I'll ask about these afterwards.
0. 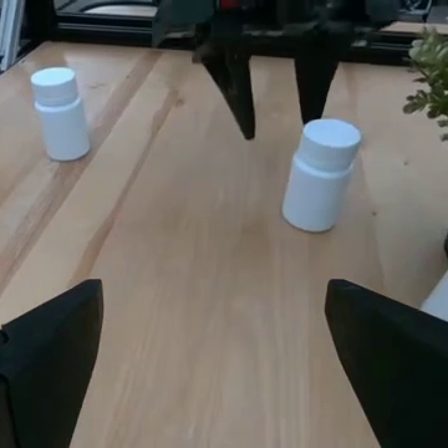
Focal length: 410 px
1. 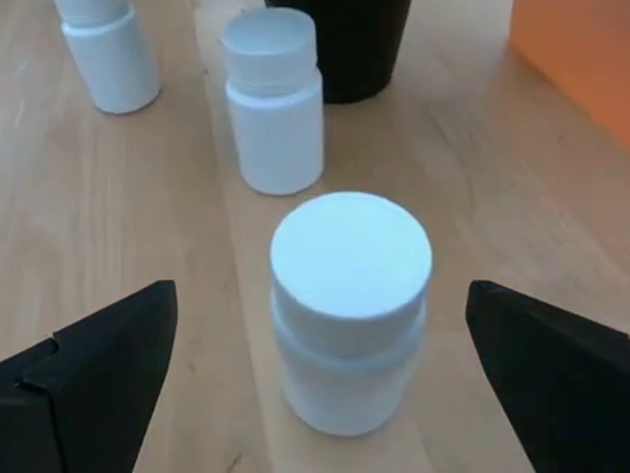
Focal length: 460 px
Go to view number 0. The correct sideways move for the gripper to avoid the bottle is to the left.
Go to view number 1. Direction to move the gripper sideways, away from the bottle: right.
